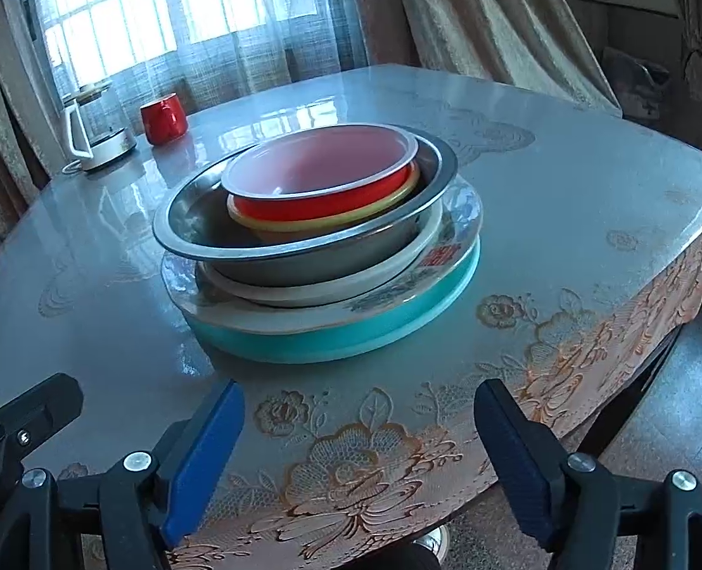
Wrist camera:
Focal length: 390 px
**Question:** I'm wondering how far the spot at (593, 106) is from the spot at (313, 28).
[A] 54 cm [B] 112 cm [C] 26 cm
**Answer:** [B] 112 cm

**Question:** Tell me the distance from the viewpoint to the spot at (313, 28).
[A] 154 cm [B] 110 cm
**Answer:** [B] 110 cm

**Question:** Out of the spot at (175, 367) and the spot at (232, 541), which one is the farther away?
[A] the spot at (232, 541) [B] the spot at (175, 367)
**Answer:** [B] the spot at (175, 367)

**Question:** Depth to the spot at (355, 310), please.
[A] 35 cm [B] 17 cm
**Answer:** [B] 17 cm

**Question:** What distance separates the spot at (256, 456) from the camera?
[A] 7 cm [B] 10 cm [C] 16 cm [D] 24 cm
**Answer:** [C] 16 cm

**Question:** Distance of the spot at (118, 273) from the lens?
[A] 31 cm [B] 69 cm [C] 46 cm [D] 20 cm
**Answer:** [A] 31 cm

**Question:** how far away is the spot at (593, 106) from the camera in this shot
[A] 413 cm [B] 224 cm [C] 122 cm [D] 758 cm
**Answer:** [C] 122 cm

